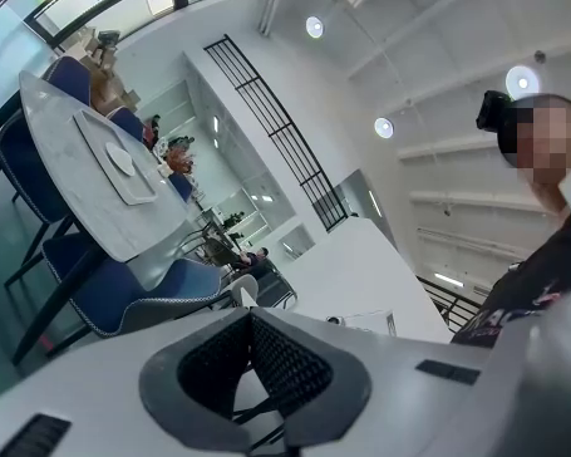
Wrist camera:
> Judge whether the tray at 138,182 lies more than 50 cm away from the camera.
yes
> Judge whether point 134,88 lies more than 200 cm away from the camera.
yes
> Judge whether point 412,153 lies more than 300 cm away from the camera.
yes
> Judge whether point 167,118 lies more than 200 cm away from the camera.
yes
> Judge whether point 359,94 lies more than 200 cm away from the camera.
yes
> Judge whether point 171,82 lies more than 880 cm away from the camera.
no
